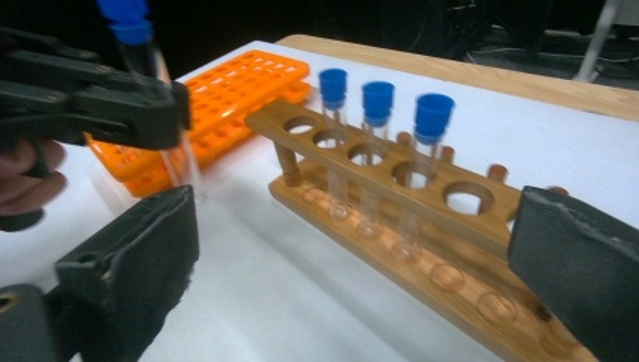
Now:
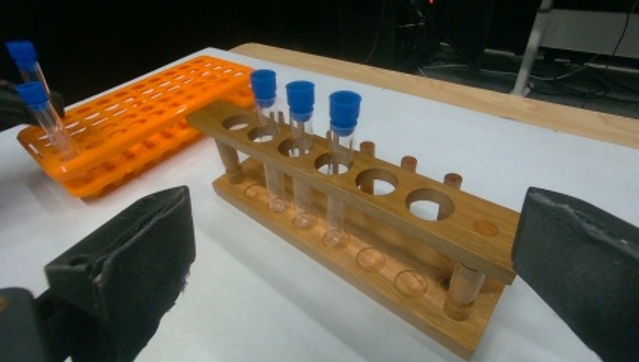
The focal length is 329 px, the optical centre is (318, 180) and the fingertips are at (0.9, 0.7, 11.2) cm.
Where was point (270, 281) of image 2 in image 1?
[333, 294]
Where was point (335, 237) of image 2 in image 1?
[404, 250]
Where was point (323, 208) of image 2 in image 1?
[392, 219]
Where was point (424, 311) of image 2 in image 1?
[515, 343]
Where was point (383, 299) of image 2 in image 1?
[464, 324]
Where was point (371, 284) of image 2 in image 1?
[449, 306]
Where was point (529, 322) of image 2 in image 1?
out of view
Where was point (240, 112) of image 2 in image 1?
[302, 113]
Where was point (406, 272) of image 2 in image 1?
[490, 294]
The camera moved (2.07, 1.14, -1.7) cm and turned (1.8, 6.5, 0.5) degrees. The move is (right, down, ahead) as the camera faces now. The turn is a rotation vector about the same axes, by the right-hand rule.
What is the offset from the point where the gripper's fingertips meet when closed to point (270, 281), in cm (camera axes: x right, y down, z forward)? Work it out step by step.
Same point in image 1: (333, 294)
Lens distortion: small
Corrected for the turn = (333, 294) rotated by (-1.8, -6.5, -0.5) degrees = (297, 306)
Shift in x = 297 - 270 = 27 px
Pixels from centre = 297 - 318 = -21 px
Depth = (focal length * move right - pixels from centre * move ahead) / shift = (329 * 2.07 - (-21) * (-1.7)) / 27 = (681.03 - 35.7) / 27 = 645.33 / 27 = 23.9 cm
Right of the camera = (x - centre x) * depth / focal length = (270 - 318) * 23.9 / 329 = -3.5 cm
Down from the camera = (y - centre y) * depth / focal length = (281 - 180) * 23.9 / 329 = 7.3 cm
Offset = (right, down, depth) - fingertips = (-3.5, 7.3, 23.9) - (0.9, 0.7, 11.2) = (-4.4, 6.6, 12.7) cm
Between the fingers? no
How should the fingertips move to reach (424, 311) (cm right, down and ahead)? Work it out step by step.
Same point in image 1: (515, 343)
Lens distortion: small
Corrected for the turn = (515, 343) rotated by (-1.8, -6.5, -0.5) degrees = (471, 345)
Shift in x = 471 - 424 = 47 px
Pixels from centre = 471 - 318 = 153 px
Depth = (focal length * move right - pixels from centre * move ahead) / shift = (329 * 2.07 - 153 * (-1.7)) / 47 = (681.03 - (-260.1)) / 47 = 941.13 / 47 = 20.0 cm
Right of the camera = (x - centre x) * depth / focal length = (424 - 318) * 20.0 / 329 = 6.4 cm
Down from the camera = (y - centre y) * depth / focal length = (311 - 180) * 20.0 / 329 = 8.0 cm
Offset = (right, down, depth) - fingertips = (6.4, 8.0, 20.0) - (0.9, 0.7, 11.2) = (5.5, 7.3, 8.8) cm
Between the fingers? no
